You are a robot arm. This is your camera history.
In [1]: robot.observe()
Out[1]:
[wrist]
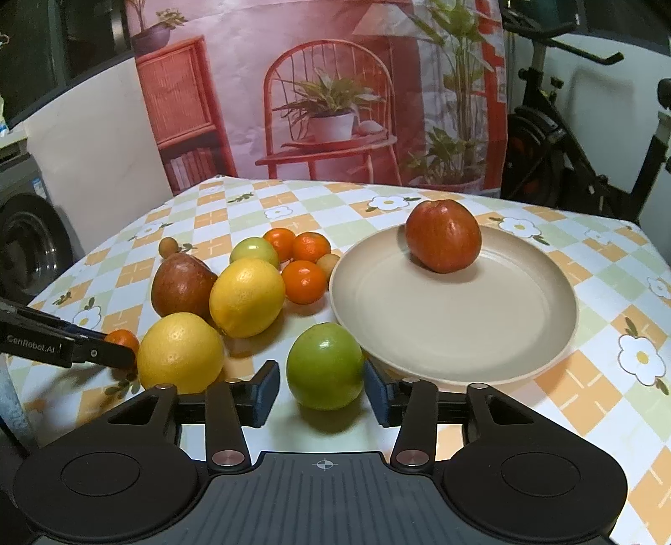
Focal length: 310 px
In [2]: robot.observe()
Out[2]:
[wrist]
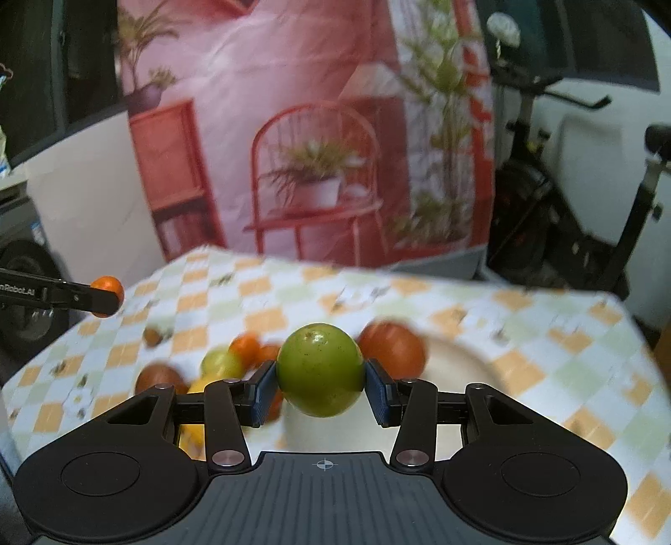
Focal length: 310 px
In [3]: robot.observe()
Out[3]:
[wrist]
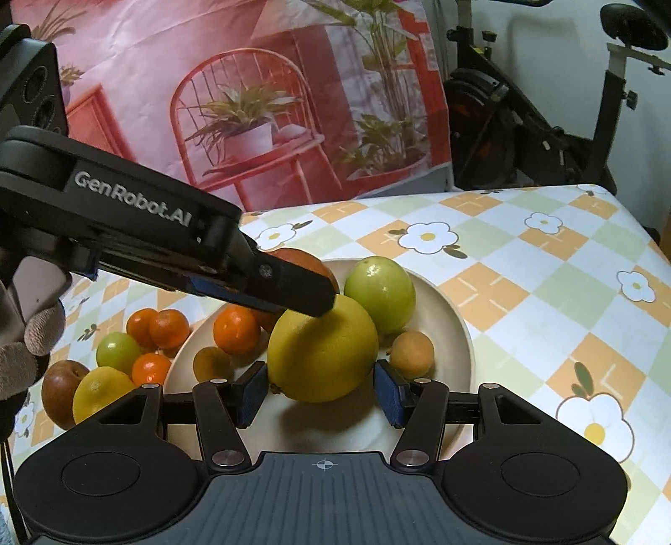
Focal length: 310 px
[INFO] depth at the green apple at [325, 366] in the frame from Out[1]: 13.7cm.
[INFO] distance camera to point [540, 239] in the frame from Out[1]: 29.2cm.
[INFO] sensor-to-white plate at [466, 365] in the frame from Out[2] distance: 27.4cm.
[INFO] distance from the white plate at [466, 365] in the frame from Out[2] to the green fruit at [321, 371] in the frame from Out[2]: 21.1cm.
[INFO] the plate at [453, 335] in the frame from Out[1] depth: 20.5cm.
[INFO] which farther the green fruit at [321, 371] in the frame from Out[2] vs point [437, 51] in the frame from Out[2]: Point [437, 51] in the frame from Out[2].
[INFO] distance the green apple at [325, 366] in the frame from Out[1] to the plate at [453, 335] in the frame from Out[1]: 11.4cm.
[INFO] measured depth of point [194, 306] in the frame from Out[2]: 48.0cm.
